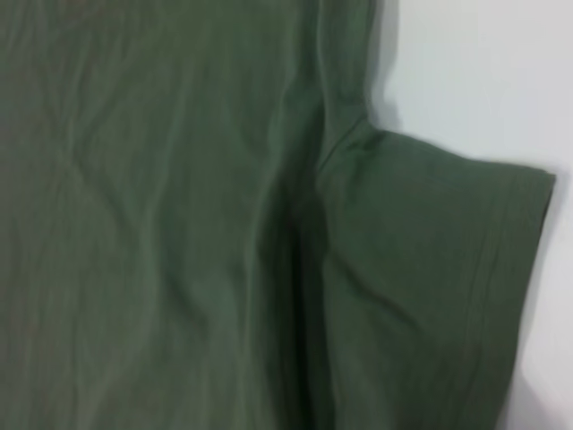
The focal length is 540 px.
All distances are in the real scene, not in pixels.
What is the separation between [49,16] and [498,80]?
419 mm

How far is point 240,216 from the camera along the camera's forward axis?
29.9 centimetres

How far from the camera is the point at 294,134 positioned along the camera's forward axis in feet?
0.956

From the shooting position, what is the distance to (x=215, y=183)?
1.039 ft

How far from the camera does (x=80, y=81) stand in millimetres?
433

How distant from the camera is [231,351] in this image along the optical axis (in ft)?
0.905

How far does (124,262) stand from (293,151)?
0.443ft

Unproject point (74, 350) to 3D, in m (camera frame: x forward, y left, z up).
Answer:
(0.345, 0.137, -0.085)

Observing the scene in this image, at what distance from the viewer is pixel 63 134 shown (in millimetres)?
425

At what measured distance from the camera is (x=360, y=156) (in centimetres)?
26.6

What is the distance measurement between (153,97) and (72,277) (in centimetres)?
13.3

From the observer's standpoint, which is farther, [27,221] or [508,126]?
[27,221]

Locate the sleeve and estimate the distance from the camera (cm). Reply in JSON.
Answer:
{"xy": [430, 296], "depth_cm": 23.2}

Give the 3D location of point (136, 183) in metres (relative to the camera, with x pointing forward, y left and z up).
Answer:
(0.358, 0.102, 0.022)

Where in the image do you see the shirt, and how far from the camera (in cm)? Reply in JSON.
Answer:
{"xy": [161, 225], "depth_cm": 33.3}

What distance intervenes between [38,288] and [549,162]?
33.5 centimetres

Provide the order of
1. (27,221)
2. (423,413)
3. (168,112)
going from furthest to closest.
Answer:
(27,221) → (168,112) → (423,413)

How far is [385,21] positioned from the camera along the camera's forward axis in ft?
0.927

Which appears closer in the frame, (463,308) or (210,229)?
(463,308)
